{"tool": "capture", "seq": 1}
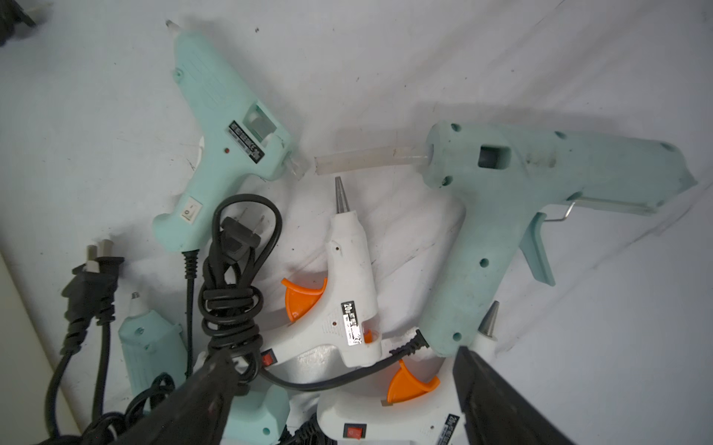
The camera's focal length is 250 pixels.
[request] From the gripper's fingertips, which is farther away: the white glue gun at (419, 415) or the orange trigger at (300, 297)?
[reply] white glue gun
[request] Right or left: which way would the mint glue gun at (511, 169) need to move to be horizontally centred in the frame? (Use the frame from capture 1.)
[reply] left
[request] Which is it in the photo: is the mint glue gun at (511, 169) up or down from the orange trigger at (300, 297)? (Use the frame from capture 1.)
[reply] up
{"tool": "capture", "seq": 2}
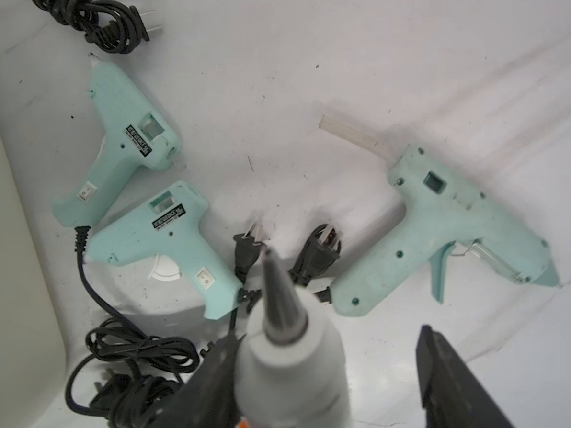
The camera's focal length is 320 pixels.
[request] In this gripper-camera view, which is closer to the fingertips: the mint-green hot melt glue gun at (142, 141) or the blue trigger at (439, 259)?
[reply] blue trigger
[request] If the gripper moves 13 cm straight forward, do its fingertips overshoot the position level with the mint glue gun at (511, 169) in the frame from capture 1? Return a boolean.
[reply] true
